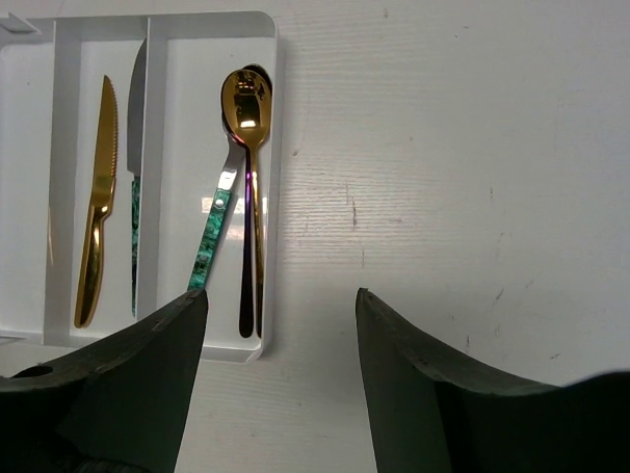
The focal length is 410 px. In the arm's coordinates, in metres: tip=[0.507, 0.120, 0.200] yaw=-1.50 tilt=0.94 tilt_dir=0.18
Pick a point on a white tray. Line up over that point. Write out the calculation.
White tray: at (34, 72)
Going straight down, the gripper lands at: (324, 286)
Gap right in the picture ~ -0.256 m
Gap up in the picture ~ 0.188 m
Picture right, in the arm's axes = (cos(yaw), sin(yaw)) = (cos(-1.50), sin(-1.50)) = (0.071, -0.997)
Picture up, in the arm's axes = (-sin(yaw), cos(yaw)) = (0.997, 0.071)
Move = gap right * picture right + gap up * picture up = -0.256 * (0.071, -0.997) + 0.188 * (0.997, 0.071) = (0.169, 0.269) m
Target = tip + move = (0.507, 0.120) + (0.169, 0.269) = (0.676, 0.389) m
Length of the move = sqrt(0.169**2 + 0.269**2) = 0.318 m
Lined up before moving (within 0.02 m)? 0.318 >= 0.02, so no
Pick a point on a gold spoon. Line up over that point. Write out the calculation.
Gold spoon: at (245, 90)
Going straight down, the gripper lands at: (324, 286)
Gap right in the picture ~ -0.056 m
Gap up in the picture ~ 0.146 m
Picture right, in the arm's axes = (cos(yaw), sin(yaw)) = (cos(-1.50), sin(-1.50)) = (0.071, -0.997)
Picture up, in the arm's axes = (-sin(yaw), cos(yaw)) = (0.997, 0.071)
Move = gap right * picture right + gap up * picture up = -0.056 * (0.071, -0.997) + 0.146 * (0.997, 0.071) = (0.142, 0.066) m
Target = tip + move = (0.507, 0.120) + (0.142, 0.066) = (0.649, 0.186) m
Length of the move = sqrt(0.142**2 + 0.066**2) = 0.157 m
Lined up before moving (within 0.02 m)? 0.157 >= 0.02, so no
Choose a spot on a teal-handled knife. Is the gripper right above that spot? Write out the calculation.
Teal-handled knife: at (136, 93)
Going straight down, the gripper lands at: (324, 286)
Gap right in the picture ~ -0.159 m
Gap up in the picture ~ 0.163 m
Picture right, in the arm's axes = (cos(yaw), sin(yaw)) = (cos(-1.50), sin(-1.50)) = (0.071, -0.997)
Picture up, in the arm's axes = (-sin(yaw), cos(yaw)) = (0.997, 0.071)
Move = gap right * picture right + gap up * picture up = -0.159 * (0.071, -0.997) + 0.163 * (0.997, 0.071) = (0.151, 0.170) m
Target = tip + move = (0.507, 0.120) + (0.151, 0.170) = (0.658, 0.290) m
Length of the move = sqrt(0.151**2 + 0.170**2) = 0.227 m
Lined up (within 0.02 m)? 0.227 >= 0.02, so no
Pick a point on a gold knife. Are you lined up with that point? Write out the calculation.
Gold knife: at (102, 198)
Going straight down, the gripper lands at: (324, 286)
Gap right in the picture ~ -0.188 m
Gap up in the picture ~ 0.074 m
Picture right, in the arm's axes = (cos(yaw), sin(yaw)) = (cos(-1.50), sin(-1.50)) = (0.071, -0.997)
Picture up, in the arm's axes = (-sin(yaw), cos(yaw)) = (0.997, 0.071)
Move = gap right * picture right + gap up * picture up = -0.188 * (0.071, -0.997) + 0.074 * (0.997, 0.071) = (0.060, 0.193) m
Target = tip + move = (0.507, 0.120) + (0.060, 0.193) = (0.567, 0.313) m
Length of the move = sqrt(0.060**2 + 0.193**2) = 0.202 m
Lined up (within 0.02 m)? 0.202 >= 0.02, so no
